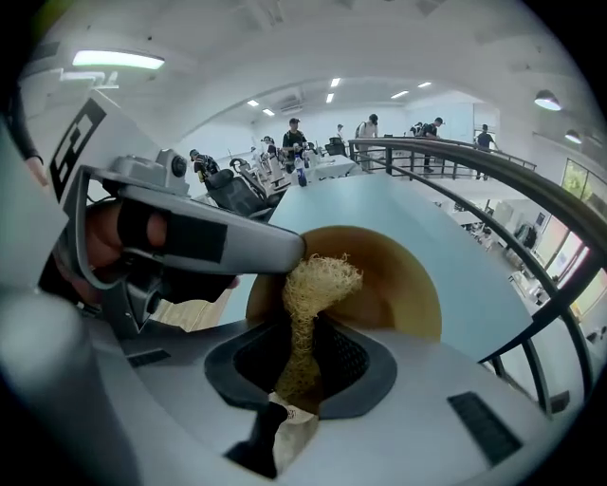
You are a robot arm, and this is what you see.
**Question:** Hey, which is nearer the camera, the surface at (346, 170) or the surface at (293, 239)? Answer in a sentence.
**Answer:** The surface at (293, 239) is closer.

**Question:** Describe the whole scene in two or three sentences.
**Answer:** A hand-held gripper is holding a tan, fibrous scrubber with a flared end over a round brown dish on a light blue table. Behind it is a bright, white-walled room where several people are standing near desks and equipment. A dark metal railing curves along the right side.

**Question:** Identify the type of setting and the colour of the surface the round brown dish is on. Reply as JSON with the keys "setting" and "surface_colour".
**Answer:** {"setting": "indoor workspace", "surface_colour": "light blue"}

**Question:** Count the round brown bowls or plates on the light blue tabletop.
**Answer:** Just one

